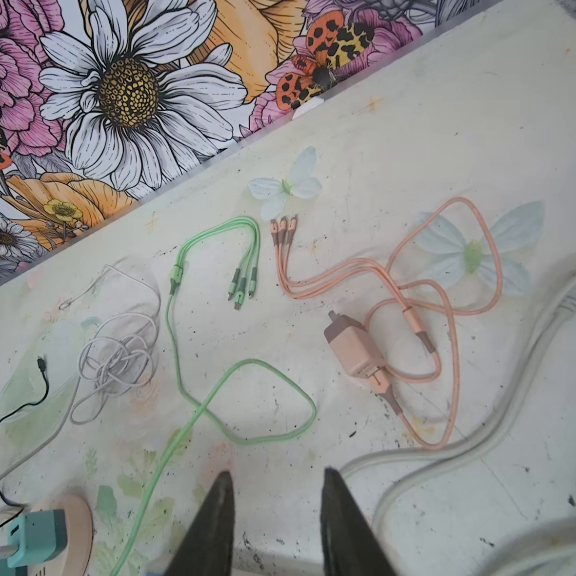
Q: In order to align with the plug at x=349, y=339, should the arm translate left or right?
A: right
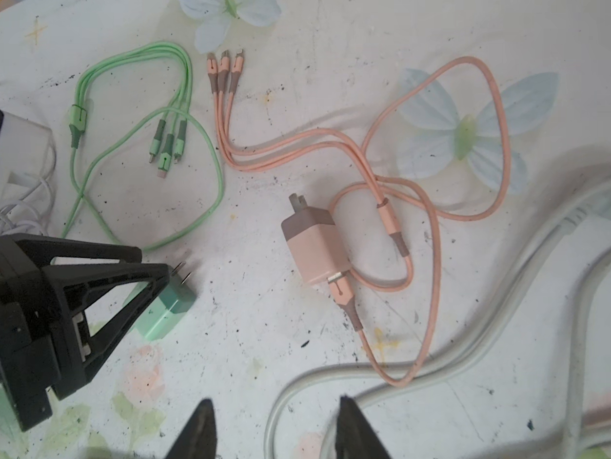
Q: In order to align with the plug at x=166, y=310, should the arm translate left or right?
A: left
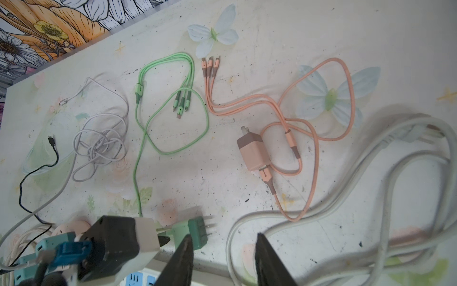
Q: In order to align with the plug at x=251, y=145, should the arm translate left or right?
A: right
